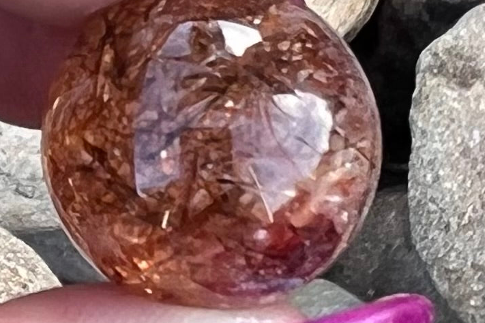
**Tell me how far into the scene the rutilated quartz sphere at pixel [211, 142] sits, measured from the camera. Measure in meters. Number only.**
0.107

